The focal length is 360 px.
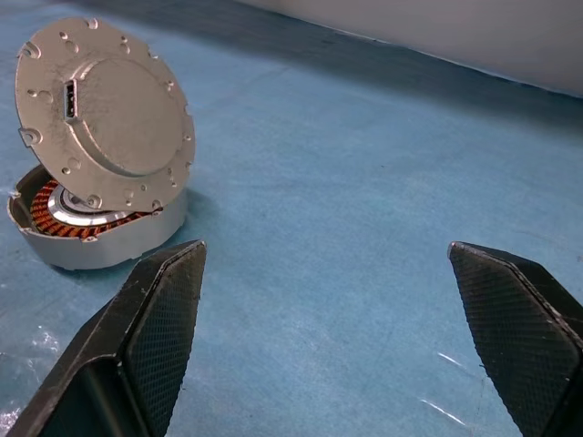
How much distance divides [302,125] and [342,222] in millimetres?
132

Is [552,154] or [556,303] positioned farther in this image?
[552,154]

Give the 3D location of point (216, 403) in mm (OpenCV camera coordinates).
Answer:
(-32, 81, 158)

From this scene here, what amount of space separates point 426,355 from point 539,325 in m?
0.121

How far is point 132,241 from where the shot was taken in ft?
0.653

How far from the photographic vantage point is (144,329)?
64mm

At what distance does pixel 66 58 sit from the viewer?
15.6cm

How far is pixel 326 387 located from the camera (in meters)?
0.164

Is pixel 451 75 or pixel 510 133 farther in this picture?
pixel 451 75

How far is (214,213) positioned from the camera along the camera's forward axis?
24.8 cm

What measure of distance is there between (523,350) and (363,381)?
0.108 meters

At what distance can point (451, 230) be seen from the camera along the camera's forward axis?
238 millimetres

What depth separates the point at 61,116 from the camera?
0.154 meters

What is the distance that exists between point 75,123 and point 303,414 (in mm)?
162

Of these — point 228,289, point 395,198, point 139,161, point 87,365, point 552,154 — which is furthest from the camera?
point 552,154

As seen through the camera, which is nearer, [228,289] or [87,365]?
[87,365]

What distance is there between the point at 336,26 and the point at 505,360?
0.540m

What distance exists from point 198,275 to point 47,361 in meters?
0.128

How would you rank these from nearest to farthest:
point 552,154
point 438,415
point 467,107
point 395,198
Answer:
1. point 438,415
2. point 395,198
3. point 552,154
4. point 467,107

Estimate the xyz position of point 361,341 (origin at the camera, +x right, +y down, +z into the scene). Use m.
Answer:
(0.037, 0.061, 0.180)

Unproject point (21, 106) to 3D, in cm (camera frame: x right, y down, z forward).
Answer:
(-10.8, -4.6, 14.3)

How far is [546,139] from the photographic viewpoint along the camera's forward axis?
32.2cm

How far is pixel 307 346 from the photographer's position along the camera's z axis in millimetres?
178
